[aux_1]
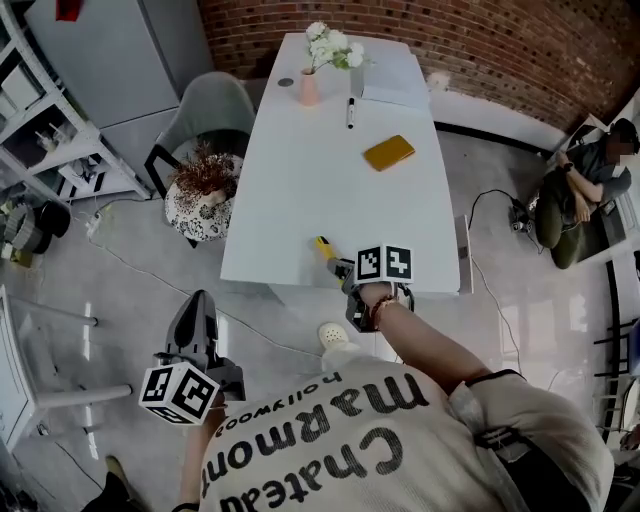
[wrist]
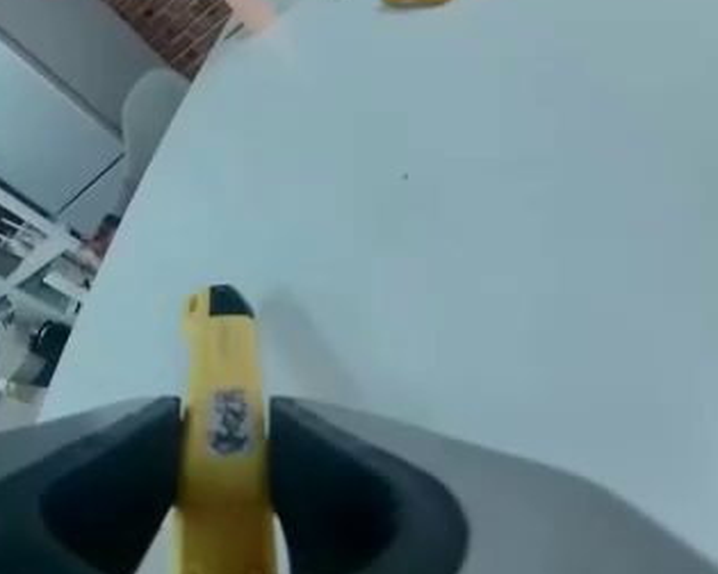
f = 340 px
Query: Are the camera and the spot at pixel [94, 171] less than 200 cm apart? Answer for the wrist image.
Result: yes
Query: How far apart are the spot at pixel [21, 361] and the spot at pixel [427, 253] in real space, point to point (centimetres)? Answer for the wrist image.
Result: 244.5 cm
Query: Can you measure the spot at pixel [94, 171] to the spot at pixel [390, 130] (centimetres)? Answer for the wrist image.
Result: 100.4 cm
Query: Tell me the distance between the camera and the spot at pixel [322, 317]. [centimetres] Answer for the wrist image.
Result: 16.2 cm
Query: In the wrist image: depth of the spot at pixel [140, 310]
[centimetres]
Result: 23.1 cm
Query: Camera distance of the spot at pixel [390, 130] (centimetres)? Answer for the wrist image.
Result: 19.9 cm
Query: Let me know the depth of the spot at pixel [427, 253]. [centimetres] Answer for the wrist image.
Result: 15.4 cm
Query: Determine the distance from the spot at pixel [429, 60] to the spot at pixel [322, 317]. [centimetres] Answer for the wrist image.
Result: 18.4 cm
